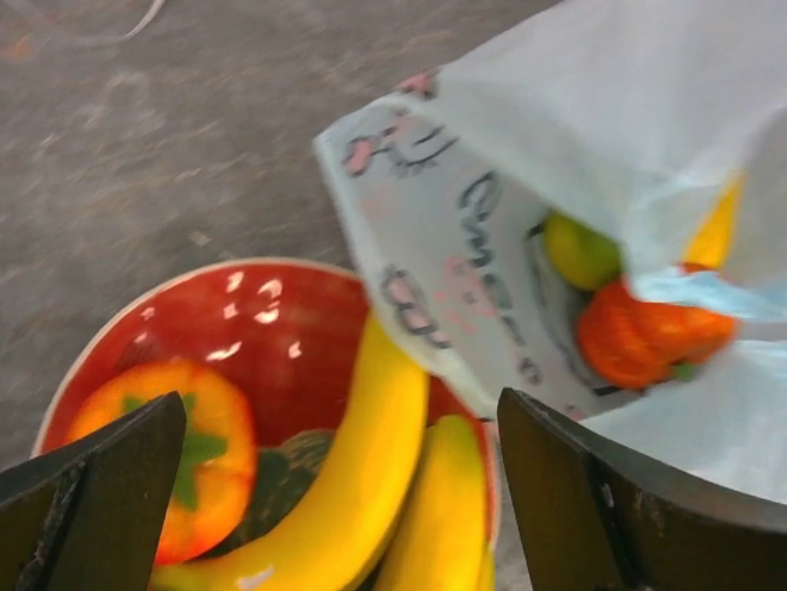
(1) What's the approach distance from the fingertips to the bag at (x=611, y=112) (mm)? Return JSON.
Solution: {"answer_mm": 76}
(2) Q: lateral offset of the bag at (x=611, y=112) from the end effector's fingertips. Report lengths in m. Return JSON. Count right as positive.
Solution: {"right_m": 0.082}
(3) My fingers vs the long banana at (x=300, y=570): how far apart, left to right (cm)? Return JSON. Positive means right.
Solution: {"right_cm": -1.5}
